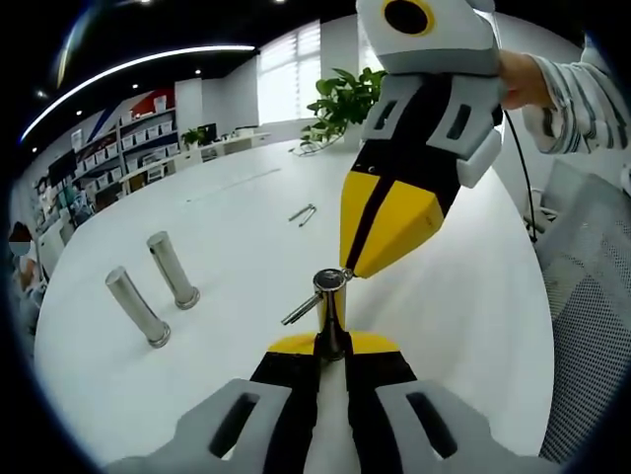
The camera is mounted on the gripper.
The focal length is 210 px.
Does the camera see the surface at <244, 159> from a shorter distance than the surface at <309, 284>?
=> no
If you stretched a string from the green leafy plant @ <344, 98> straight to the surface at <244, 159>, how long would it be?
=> approx. 17.9 inches
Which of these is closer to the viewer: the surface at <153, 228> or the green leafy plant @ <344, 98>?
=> the surface at <153, 228>
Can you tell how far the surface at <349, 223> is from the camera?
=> approx. 3.8 inches
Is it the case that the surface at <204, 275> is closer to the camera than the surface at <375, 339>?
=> no
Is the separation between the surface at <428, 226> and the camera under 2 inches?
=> no
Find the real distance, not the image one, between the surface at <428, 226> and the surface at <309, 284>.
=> approx. 4.5 inches
